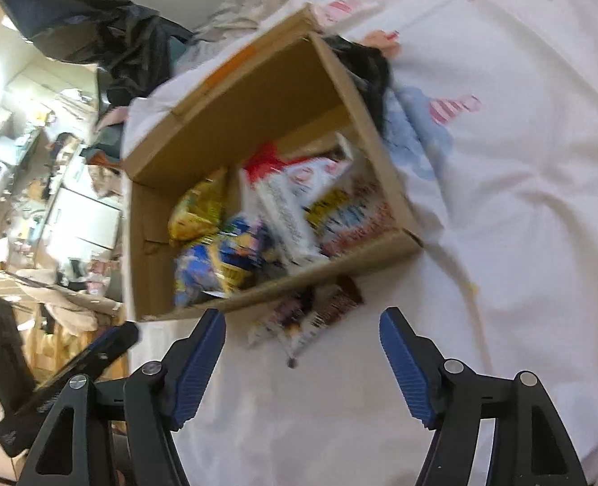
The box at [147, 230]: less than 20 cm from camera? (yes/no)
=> No
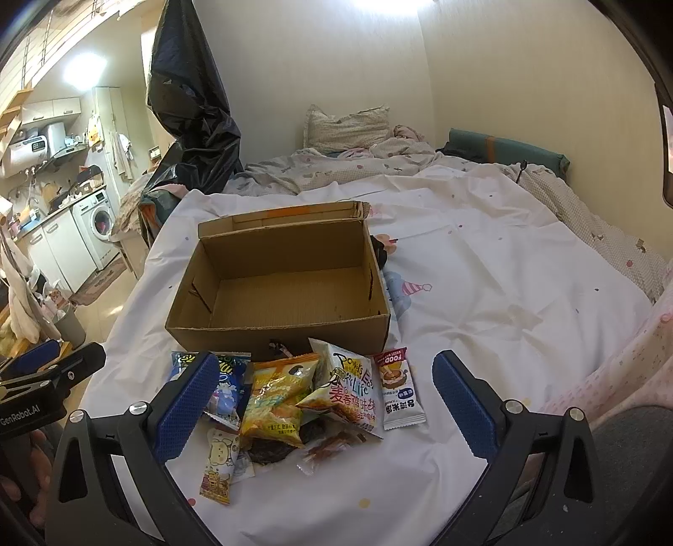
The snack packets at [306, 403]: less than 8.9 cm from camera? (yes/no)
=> No
